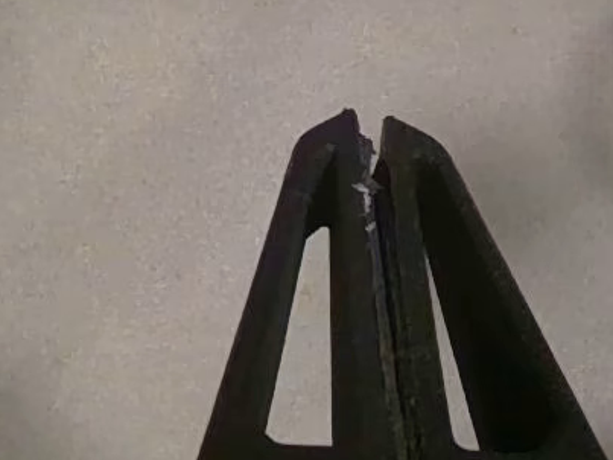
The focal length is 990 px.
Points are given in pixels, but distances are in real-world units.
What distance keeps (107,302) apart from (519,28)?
1.138 ft

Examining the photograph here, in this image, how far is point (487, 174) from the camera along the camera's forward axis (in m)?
0.682

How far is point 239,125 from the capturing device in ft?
2.269

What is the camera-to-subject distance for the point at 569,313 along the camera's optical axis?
2.183ft

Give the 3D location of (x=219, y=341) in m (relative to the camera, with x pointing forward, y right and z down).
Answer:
(0.657, -0.057, 0.073)

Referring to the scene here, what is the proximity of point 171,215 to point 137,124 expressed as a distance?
0.071 meters

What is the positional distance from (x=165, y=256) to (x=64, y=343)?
3.46 inches

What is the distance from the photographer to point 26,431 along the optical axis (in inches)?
25.55

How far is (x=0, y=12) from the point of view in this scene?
70.9 centimetres

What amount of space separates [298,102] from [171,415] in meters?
0.230

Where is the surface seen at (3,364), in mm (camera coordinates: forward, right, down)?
(658, -201, 89)

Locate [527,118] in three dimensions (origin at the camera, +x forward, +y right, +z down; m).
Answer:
(0.692, 0.154, -0.079)

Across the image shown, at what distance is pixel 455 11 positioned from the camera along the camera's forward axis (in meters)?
0.708

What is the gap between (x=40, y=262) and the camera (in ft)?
2.204

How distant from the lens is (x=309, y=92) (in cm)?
69.6

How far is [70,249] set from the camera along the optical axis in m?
0.674

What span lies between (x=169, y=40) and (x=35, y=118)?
11.0 centimetres
